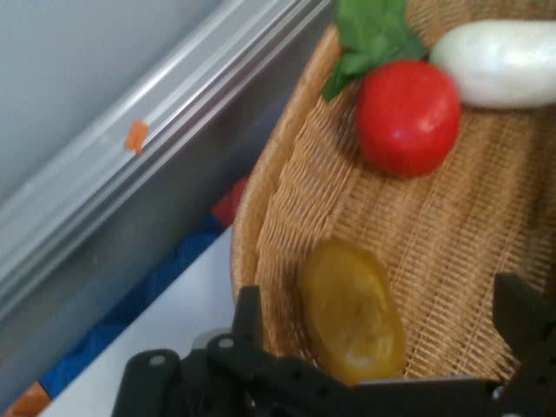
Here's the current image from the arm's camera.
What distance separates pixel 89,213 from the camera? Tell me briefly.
Depth: 54.0 cm.

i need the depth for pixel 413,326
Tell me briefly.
It's 35.1 cm away.

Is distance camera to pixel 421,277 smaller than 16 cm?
No.

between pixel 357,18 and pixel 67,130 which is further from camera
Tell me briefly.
Pixel 67,130 is further away.

